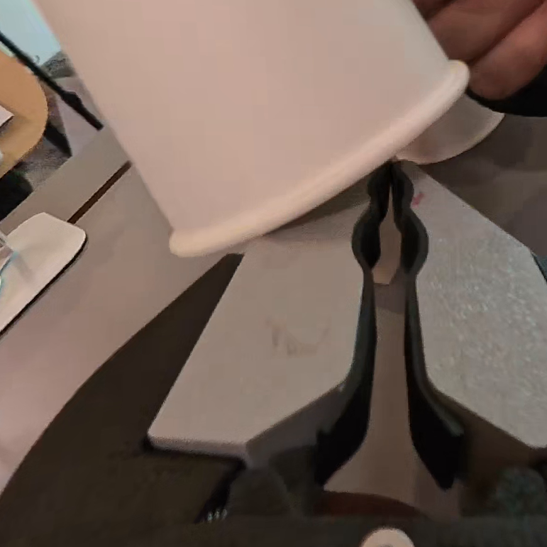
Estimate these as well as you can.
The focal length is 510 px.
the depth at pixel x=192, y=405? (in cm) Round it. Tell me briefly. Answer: In camera coordinates, pixel x=192, y=405 has a depth of 8 centimetres.
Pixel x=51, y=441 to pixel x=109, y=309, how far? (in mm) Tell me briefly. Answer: As the crow flies, pixel x=51, y=441 to pixel x=109, y=309 is 343 millimetres.
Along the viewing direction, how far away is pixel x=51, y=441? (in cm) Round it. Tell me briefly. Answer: The range from the camera to pixel x=51, y=441 is 8 centimetres.
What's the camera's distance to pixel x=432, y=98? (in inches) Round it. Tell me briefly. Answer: From the lens, pixel x=432, y=98 is about 4 inches away.
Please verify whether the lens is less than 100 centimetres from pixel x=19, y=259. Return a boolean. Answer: true
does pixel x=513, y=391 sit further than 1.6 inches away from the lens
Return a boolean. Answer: true
